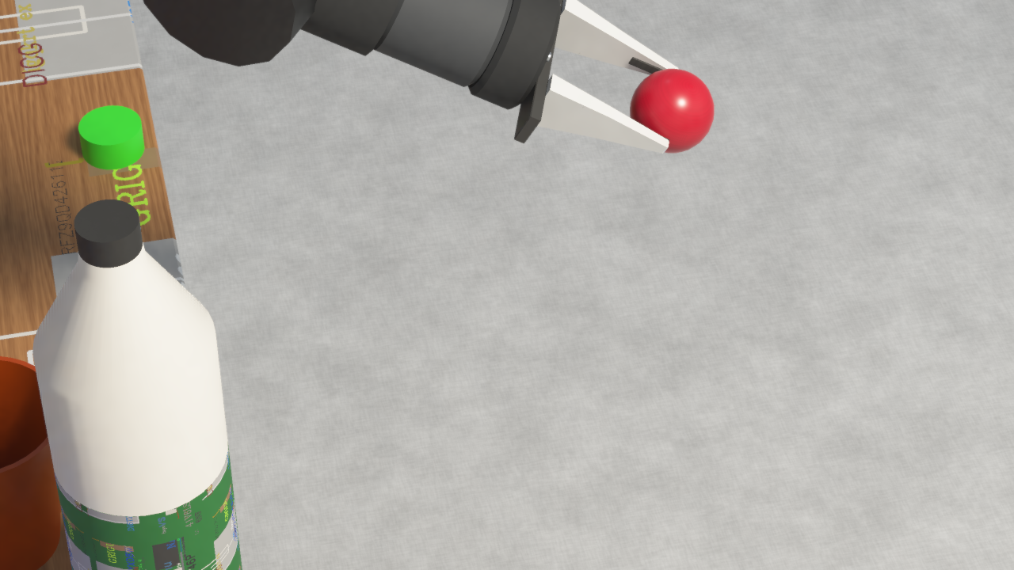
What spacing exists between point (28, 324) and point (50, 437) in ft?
1.11

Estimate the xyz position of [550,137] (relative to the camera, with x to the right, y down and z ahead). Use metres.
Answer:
(0.048, -0.165, 2.785)

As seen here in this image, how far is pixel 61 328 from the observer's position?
46.22 inches

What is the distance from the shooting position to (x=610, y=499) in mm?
2391

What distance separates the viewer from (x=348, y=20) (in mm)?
1196

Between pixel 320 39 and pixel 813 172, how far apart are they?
605 mm

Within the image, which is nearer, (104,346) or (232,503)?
(104,346)

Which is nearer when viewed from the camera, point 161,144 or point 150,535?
point 150,535

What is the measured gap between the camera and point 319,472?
7.928 ft

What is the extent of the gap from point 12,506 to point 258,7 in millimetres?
340

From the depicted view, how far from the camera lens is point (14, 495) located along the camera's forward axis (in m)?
1.34

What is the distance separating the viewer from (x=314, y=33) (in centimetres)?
121.6

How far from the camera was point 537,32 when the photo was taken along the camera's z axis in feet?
3.97

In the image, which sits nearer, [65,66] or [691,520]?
[65,66]

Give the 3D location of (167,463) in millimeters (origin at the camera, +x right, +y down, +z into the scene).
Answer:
(-164, 87, 1206)

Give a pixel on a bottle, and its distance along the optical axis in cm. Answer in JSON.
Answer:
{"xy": [135, 408], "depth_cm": 117.4}

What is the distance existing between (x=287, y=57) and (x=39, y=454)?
1.60m

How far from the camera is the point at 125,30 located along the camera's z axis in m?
1.76

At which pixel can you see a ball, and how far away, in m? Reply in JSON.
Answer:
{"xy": [674, 108], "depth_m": 1.239}
